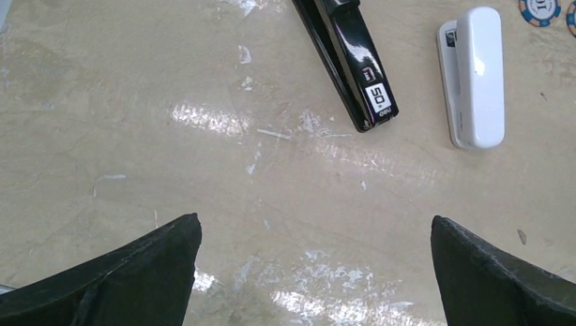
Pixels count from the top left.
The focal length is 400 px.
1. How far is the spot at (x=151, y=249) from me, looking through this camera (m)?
0.112 m
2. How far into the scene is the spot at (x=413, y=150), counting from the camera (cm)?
32.2 cm
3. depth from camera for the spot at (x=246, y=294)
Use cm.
31.6 cm
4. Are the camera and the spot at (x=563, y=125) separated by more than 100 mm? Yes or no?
yes
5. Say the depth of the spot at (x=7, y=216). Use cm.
31.0 cm
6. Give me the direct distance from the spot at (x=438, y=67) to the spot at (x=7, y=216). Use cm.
34.5 cm
